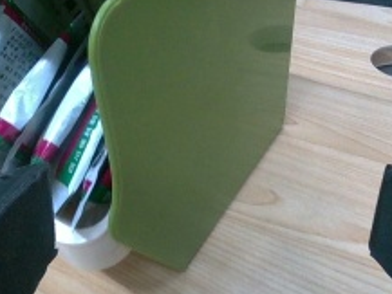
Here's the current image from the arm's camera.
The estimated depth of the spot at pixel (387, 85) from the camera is 27.3 cm.
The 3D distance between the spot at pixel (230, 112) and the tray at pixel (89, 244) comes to 8.2 cm.
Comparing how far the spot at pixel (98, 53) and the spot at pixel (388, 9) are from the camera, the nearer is the spot at pixel (98, 53).
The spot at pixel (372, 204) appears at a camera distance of 20.0 cm.
